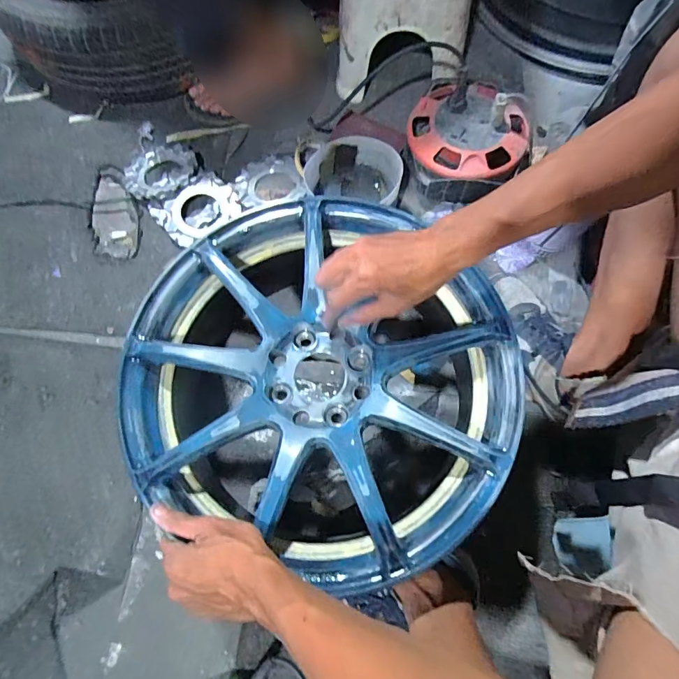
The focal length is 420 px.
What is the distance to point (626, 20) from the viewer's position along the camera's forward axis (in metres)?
0.735

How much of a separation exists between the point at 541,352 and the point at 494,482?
0.241 meters

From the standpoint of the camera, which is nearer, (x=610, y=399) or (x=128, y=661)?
(x=610, y=399)

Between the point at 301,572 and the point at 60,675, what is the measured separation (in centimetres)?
41.1

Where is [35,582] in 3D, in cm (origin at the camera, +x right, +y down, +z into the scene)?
(-41.8, 33.5, 57.9)

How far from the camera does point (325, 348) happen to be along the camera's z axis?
0.503 m

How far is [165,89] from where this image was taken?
80.8 cm

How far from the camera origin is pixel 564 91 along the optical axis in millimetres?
843

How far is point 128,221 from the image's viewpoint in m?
0.766

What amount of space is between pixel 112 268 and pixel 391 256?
1.817ft

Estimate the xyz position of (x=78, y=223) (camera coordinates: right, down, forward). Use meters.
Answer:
(-0.475, -0.212, 0.767)

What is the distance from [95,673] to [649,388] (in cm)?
74.0

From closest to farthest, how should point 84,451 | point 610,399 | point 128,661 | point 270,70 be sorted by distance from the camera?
point 610,399 → point 128,661 → point 84,451 → point 270,70

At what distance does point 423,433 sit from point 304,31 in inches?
32.07

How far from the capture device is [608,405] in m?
0.446

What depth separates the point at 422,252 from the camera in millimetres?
402

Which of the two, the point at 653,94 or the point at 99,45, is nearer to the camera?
the point at 653,94

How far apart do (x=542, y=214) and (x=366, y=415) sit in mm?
256

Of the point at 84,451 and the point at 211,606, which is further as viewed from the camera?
the point at 84,451

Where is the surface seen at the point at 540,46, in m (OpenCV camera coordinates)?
(0.395, -0.577, 0.828)

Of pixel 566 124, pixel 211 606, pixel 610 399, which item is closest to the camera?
pixel 211 606

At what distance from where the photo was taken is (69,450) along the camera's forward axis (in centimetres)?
64.0

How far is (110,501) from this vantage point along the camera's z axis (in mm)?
617
